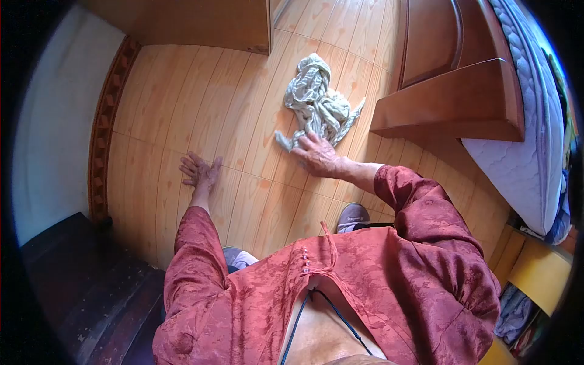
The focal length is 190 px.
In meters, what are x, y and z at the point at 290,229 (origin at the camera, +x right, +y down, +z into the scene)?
(-0.024, 0.155, 0.606)

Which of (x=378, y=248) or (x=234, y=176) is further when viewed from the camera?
(x=234, y=176)

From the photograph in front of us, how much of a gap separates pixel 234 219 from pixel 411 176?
1.709ft

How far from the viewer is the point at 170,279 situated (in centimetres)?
21.2

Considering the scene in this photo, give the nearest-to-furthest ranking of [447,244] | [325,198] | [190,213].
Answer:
[447,244] → [190,213] → [325,198]

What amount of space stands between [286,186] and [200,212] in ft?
0.92

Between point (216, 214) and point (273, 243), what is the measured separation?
21.6 cm

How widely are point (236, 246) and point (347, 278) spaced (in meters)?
0.47

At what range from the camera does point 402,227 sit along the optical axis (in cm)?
25.8

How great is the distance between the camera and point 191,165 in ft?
1.73

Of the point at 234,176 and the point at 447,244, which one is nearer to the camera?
the point at 447,244

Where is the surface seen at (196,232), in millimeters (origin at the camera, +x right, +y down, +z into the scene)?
(-203, 100, 324)

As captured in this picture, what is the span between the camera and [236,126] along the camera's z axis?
20.91 inches

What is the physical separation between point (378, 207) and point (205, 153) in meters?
0.62

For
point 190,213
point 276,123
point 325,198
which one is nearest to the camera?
point 190,213

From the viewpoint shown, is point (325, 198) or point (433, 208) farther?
point (325, 198)

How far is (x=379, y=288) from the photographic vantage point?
0.18 metres

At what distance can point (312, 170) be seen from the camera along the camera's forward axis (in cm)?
47.7

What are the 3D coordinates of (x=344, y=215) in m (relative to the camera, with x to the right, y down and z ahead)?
(0.149, 0.105, 0.578)

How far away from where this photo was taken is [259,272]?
29.5cm

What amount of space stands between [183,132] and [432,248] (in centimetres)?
67.8

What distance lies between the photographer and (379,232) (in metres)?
0.28

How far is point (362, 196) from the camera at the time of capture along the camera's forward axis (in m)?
0.61
